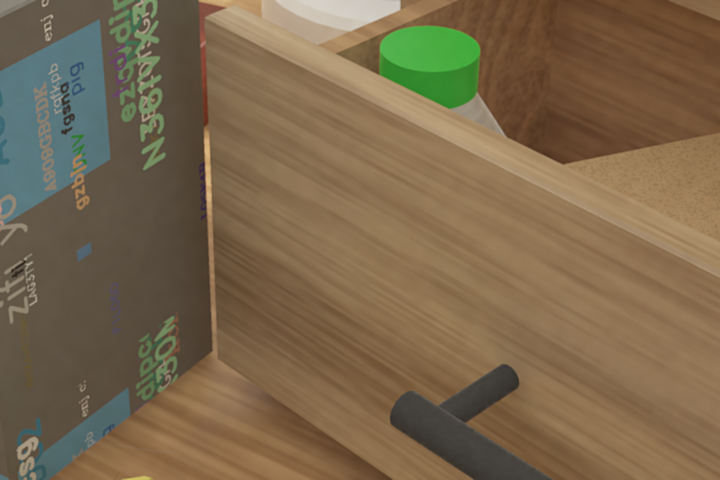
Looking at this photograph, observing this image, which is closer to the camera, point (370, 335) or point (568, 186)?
point (568, 186)

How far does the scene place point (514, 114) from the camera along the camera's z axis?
59.6 cm

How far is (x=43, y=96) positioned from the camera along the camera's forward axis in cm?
45.4

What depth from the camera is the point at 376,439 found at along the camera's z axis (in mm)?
497

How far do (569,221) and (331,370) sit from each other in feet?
0.411

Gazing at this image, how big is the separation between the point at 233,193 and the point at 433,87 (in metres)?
0.071

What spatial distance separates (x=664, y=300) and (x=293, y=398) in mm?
168

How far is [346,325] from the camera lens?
0.485 m

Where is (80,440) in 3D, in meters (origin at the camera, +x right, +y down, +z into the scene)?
(-0.090, 0.064, 0.525)

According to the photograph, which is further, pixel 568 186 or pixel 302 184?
pixel 302 184

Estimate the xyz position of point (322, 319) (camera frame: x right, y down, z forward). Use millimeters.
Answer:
(-11, 24, 493)

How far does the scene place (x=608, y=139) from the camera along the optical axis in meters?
0.594

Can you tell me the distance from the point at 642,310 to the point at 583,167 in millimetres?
116

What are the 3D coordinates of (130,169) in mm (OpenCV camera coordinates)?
(-70, -21, 499)

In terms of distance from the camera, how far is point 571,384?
0.422 metres

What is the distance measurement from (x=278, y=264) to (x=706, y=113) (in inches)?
6.38

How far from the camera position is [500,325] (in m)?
0.434

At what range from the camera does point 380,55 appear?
488 millimetres

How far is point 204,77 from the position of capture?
69.3 cm

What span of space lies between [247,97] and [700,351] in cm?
16.1
